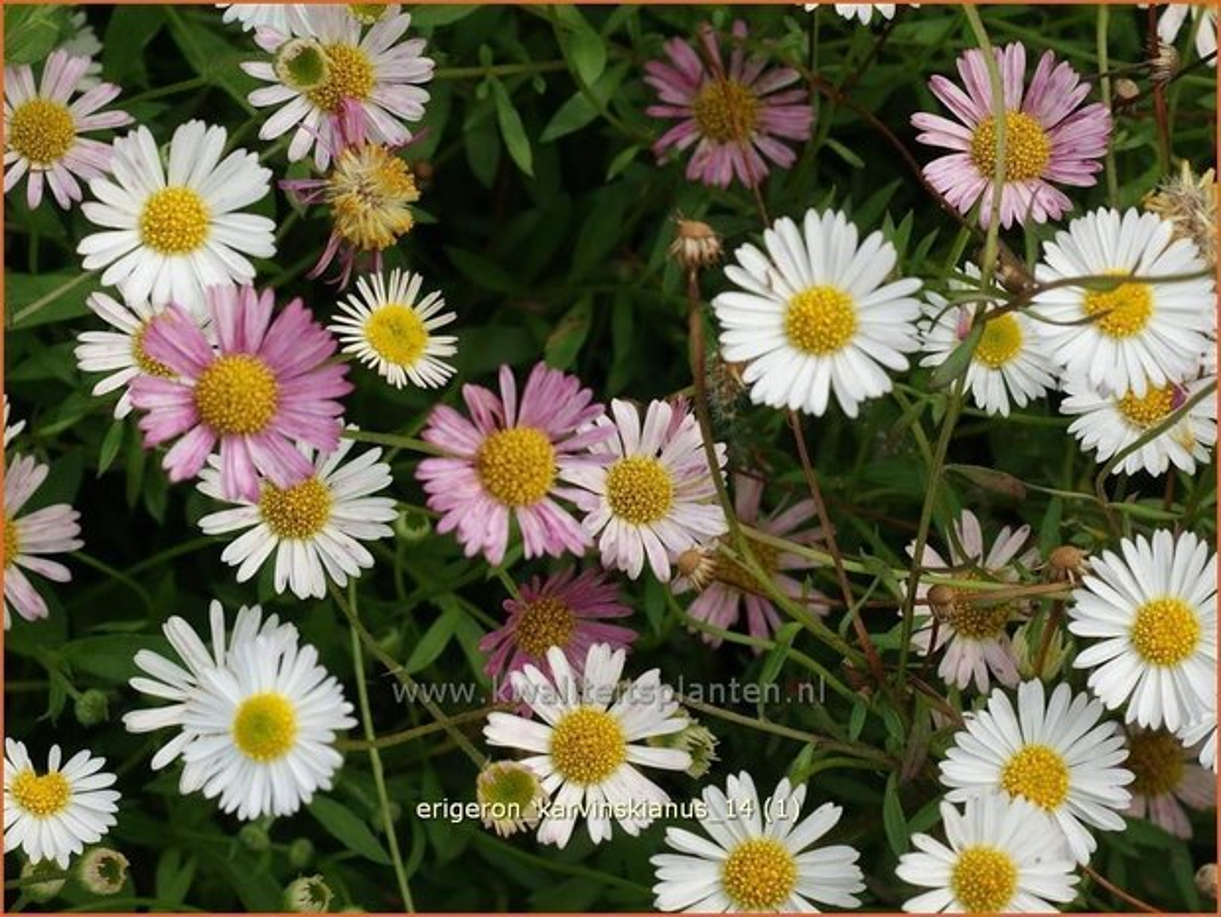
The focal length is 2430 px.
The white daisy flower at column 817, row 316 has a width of 19 millimetres.
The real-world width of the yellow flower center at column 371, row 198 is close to 9 millimetres.
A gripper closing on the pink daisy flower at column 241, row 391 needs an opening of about 20 millimetres.
